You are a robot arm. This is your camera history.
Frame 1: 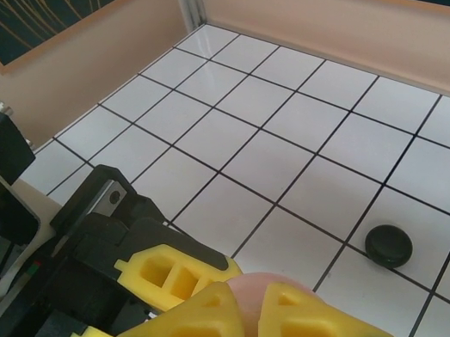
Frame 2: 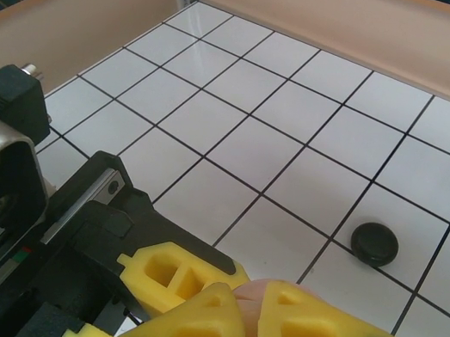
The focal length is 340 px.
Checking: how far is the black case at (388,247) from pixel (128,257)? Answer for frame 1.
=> About 12.4 in.
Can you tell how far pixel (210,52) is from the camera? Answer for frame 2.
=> It's roughly 24.2 in from the lens.
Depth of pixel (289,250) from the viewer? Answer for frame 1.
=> Roughly 15.6 in from the viewpoint.
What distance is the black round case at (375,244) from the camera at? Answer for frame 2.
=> Approximately 13.7 in.
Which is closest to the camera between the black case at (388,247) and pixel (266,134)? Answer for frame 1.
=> That would be the black case at (388,247).
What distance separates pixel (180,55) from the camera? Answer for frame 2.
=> It's roughly 24.3 in from the lens.
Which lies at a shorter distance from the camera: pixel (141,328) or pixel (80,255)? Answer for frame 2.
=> Pixel (141,328).
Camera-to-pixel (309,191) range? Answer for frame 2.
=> Pixel (309,191) sits about 16.5 in away.
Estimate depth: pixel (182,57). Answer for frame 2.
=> Looks like 24.2 in.
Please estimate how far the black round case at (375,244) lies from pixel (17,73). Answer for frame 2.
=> My estimate is 13.9 in.
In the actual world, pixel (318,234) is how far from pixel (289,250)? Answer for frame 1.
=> Around 1.6 in.
